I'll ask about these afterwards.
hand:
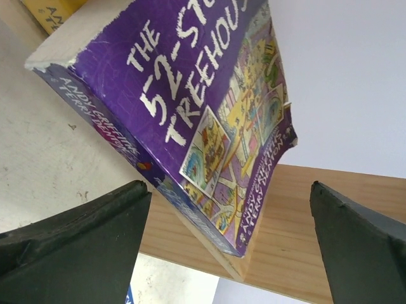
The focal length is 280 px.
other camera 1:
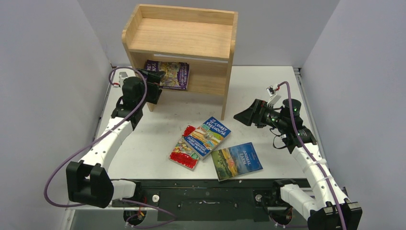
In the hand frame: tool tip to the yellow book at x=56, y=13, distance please ~104 mm.
